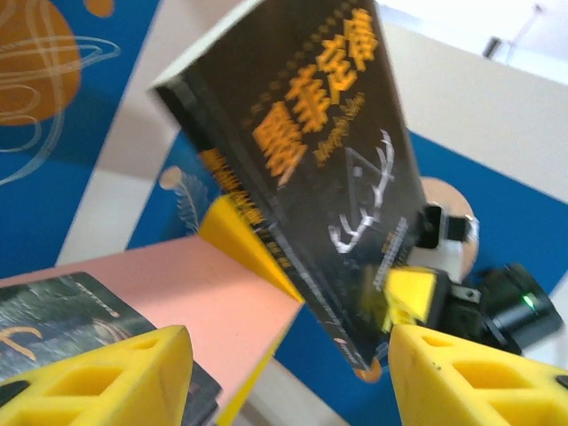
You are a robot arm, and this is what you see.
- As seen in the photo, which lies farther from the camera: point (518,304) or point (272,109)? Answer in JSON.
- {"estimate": "point (518,304)"}
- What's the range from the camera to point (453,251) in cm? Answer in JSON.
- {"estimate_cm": 30.4}
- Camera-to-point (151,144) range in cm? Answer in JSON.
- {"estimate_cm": 59.6}
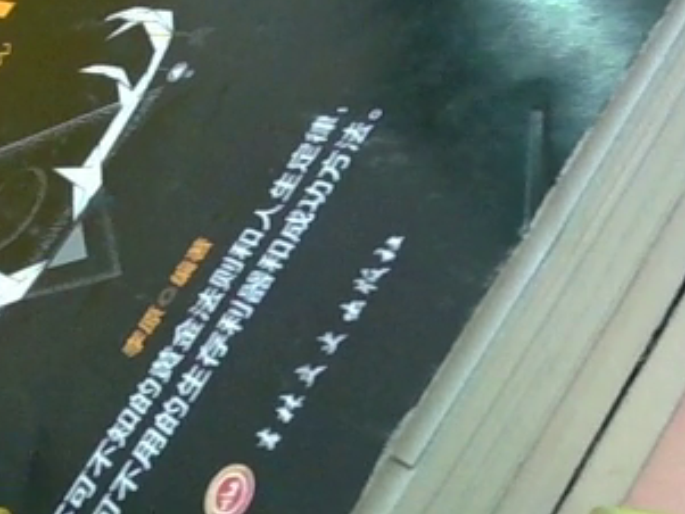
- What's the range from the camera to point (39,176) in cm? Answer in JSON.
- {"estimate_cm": 14.4}
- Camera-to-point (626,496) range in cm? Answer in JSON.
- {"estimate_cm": 11.7}
